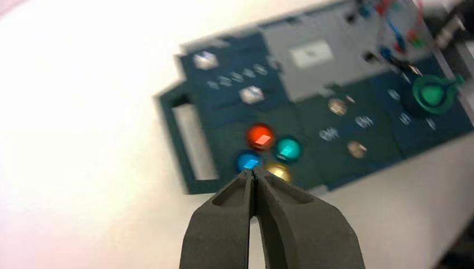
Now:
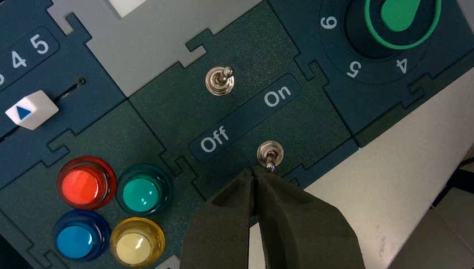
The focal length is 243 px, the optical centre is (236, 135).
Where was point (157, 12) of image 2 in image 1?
[315, 70]
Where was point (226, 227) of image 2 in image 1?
on the gripper
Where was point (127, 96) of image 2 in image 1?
[293, 102]
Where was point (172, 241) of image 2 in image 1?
[293, 182]
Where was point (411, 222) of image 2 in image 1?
[433, 256]
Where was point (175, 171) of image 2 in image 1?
[305, 144]
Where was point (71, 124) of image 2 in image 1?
[262, 107]
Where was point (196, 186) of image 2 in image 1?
[314, 155]
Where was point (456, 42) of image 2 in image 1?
[461, 121]
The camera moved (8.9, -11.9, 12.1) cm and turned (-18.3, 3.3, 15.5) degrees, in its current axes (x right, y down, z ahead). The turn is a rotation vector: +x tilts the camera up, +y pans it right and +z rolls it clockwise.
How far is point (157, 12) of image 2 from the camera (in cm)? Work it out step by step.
Same point in image 1: (315, 70)
Lens distortion: small
Corrected for the turn = (315, 70) rotated by (18.3, -3.3, -15.5) degrees = (277, -43)
Shift in x = 277 - 157 = 120 px
Pixels from centre = 277 - 236 = 41 px
Depth = (focal length * move right - pixels from centre * move ahead) / shift = (243 * 8.9 - 41 * 12.1) / 120 = (2162.7 - 496.1) / 120 = 1666.6 / 120 = 13.9 cm
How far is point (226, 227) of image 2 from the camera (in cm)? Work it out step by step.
Same point in image 1: it moves with the camera, so can't triangulate
Estimated depth ≈ 7.4 cm
